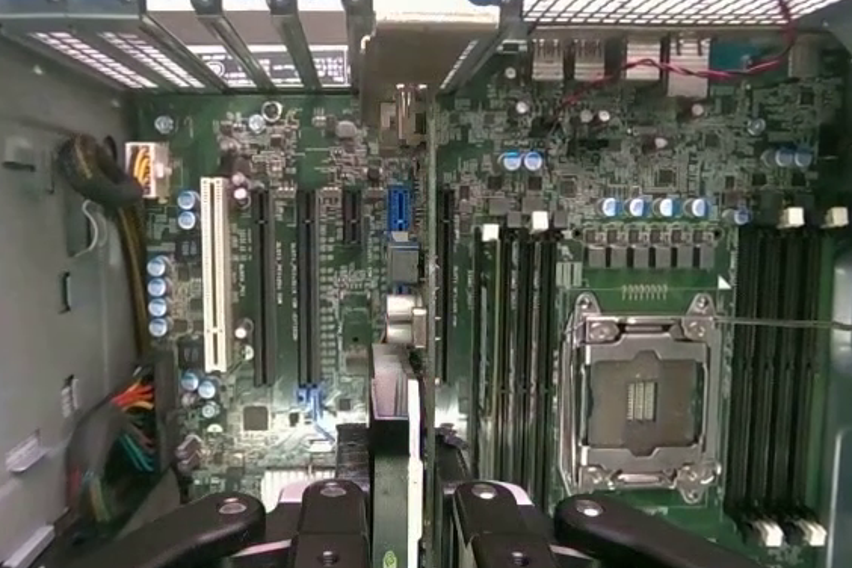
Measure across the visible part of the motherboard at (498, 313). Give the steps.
True size ≈ 31.3 cm
Opposite edges: (150, 308), (823, 318)
Size in the image = √((823 − 150)² + (318 − 308)²) = 673 px
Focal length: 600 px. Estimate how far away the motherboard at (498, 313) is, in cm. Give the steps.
Distance from the camera = focal length × true size / size in the image = 600 × 31.3 / 673 = 27.9 cm
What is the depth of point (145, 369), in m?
0.254
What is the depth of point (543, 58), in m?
0.251
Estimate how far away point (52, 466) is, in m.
0.204
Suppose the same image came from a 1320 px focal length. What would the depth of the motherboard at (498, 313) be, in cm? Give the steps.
Distance from the camera = focal length × true size / size in the image = 1320 × 31.3 / 673 = 61.4 cm
